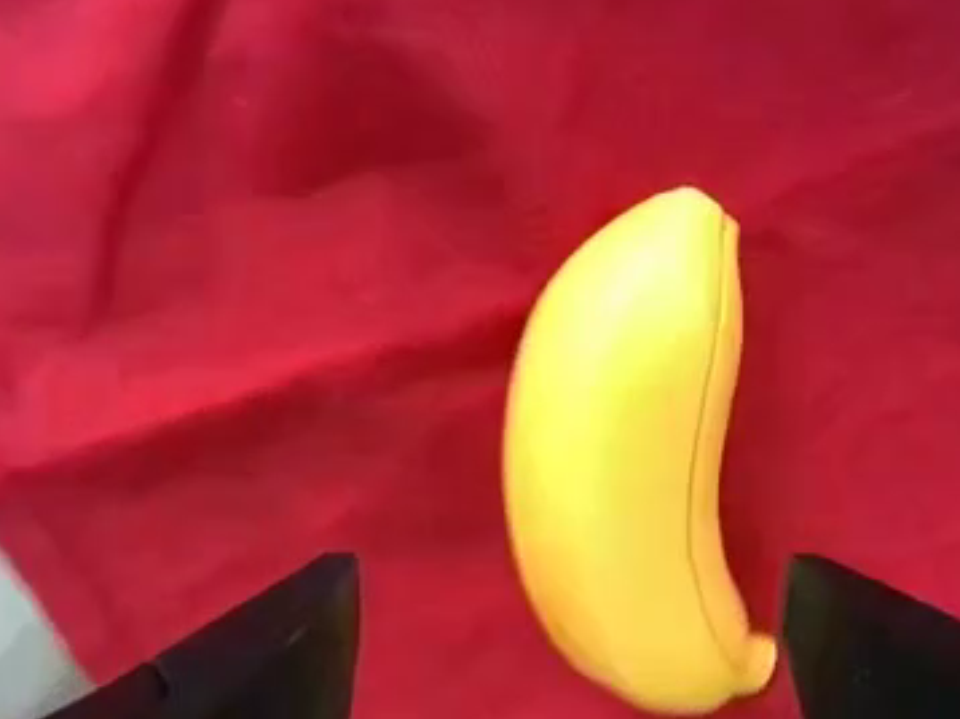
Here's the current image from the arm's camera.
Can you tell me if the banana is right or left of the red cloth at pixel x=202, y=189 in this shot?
Right.
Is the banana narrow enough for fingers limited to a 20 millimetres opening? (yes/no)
No.
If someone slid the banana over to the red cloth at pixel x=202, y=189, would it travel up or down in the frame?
Up.
